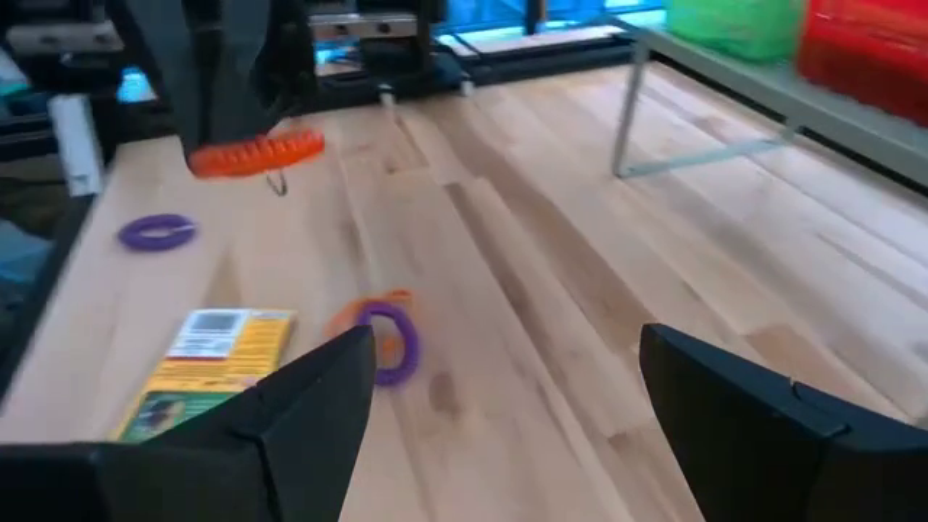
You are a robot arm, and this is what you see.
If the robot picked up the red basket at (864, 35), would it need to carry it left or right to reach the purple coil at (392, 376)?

left

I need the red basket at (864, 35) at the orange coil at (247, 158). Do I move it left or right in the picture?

left

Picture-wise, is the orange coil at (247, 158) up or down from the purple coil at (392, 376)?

up

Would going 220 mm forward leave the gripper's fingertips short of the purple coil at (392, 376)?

No

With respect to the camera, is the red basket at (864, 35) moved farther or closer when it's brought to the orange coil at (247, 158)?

closer

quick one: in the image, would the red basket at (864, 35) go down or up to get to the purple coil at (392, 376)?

down

